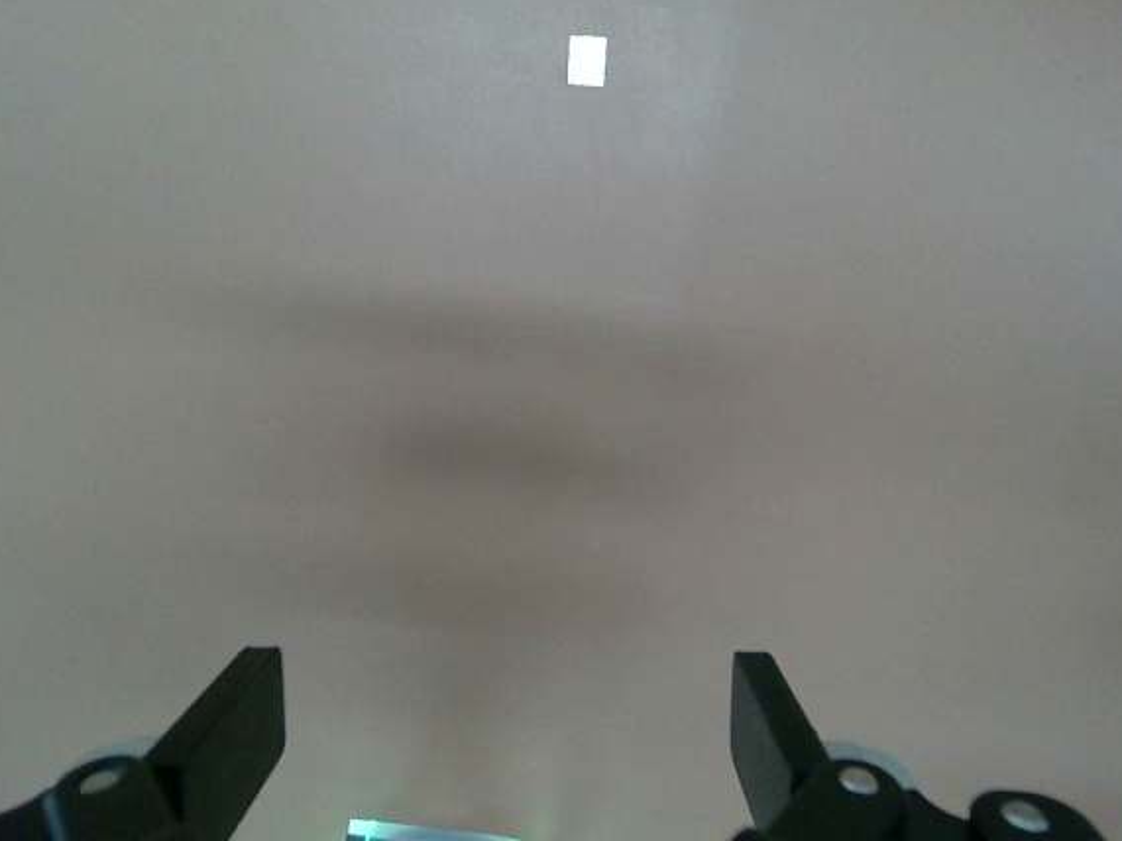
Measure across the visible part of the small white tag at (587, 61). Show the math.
Real size ≈ 3.1 cm
Edge pixels: (587, 36), (587, 85)
Size in the image = 85 − 36 = 49 px
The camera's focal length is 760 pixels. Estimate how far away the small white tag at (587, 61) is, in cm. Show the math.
Distance from the camera = focal length × real size ÷ size in the image = 760 × 3.1 ÷ 49 = 48.1 cm
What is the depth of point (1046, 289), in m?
0.550
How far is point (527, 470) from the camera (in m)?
0.585
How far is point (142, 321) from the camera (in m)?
0.547
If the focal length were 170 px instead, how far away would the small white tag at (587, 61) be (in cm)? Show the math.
Distance from the camera = focal length × real size ÷ size in the image = 170 × 3.1 ÷ 49 = 10.8 cm
